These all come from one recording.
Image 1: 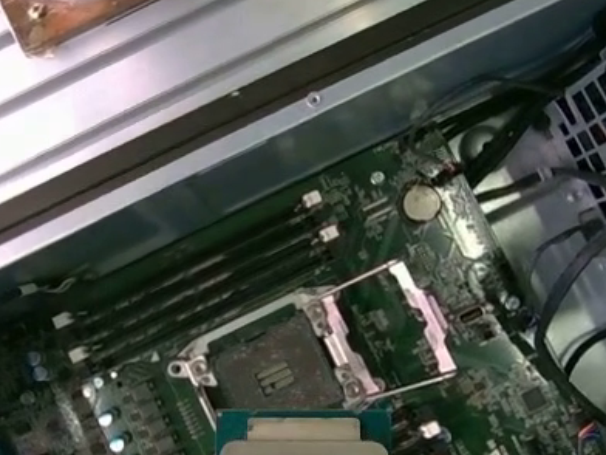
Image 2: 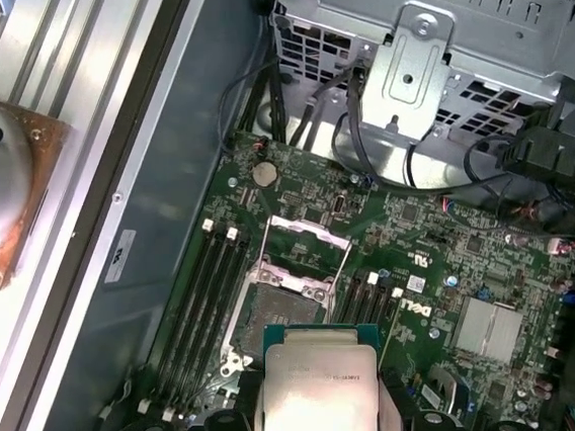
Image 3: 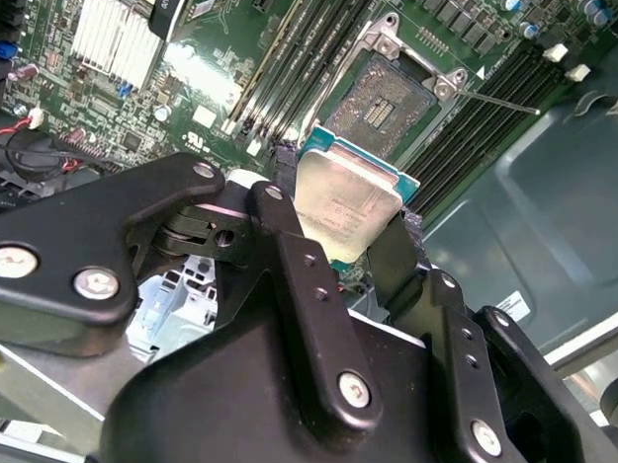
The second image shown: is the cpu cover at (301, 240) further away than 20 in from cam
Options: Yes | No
No
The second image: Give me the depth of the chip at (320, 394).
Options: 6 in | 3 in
6 in
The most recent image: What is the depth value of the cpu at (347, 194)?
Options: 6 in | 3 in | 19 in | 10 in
6 in
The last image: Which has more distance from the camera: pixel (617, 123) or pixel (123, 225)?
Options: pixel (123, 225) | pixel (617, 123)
pixel (617, 123)
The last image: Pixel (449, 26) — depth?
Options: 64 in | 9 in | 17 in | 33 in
9 in
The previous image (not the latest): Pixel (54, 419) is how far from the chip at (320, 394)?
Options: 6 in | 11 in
6 in
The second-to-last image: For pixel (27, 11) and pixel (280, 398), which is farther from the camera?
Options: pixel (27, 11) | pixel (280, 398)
pixel (27, 11)
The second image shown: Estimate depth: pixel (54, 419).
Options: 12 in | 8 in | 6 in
8 in
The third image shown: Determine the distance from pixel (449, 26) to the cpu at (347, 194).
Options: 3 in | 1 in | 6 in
6 in
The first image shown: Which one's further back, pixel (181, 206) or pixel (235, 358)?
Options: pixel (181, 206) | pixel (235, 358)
pixel (235, 358)
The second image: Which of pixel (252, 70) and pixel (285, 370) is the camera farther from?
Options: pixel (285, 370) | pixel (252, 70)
pixel (252, 70)
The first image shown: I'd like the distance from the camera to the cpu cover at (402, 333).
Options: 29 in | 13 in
13 in
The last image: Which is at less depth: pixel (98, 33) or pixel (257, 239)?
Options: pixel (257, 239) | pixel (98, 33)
pixel (257, 239)
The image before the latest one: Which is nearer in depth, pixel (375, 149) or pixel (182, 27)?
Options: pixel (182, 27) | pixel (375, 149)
pixel (182, 27)
